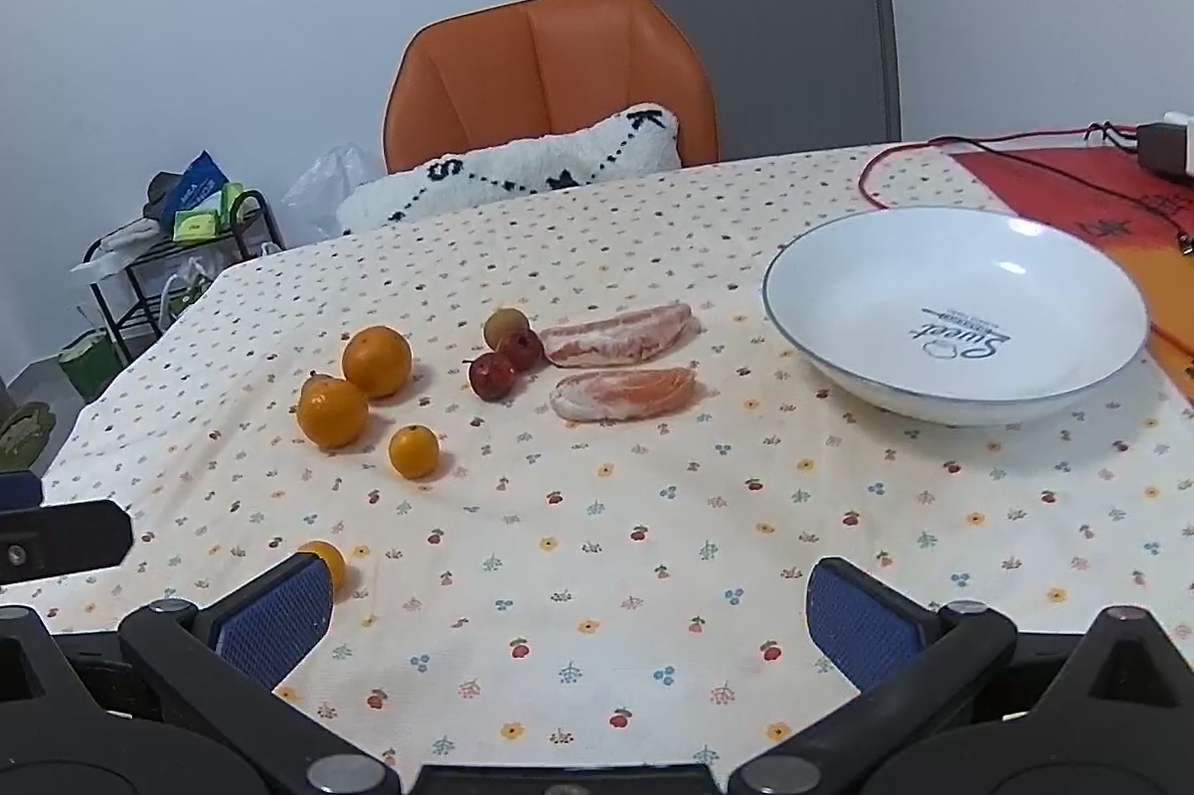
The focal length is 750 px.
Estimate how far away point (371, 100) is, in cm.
192.7
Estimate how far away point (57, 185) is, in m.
2.031
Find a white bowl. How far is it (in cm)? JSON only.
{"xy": [961, 317], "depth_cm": 36.8}
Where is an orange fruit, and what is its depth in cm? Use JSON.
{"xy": [376, 362], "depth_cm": 41.1}
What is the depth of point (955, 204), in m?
0.501
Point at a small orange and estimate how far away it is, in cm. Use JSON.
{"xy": [415, 447], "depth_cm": 35.1}
